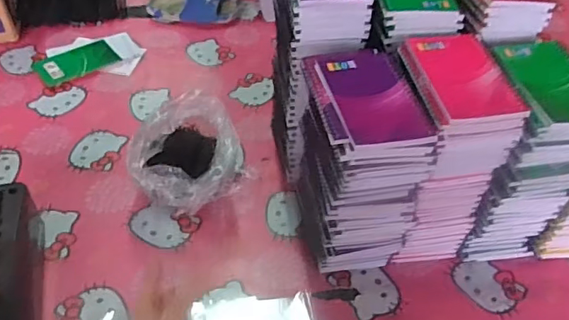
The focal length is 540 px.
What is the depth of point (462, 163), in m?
0.586
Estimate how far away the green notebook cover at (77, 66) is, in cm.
91.7
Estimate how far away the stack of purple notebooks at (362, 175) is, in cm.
60.9
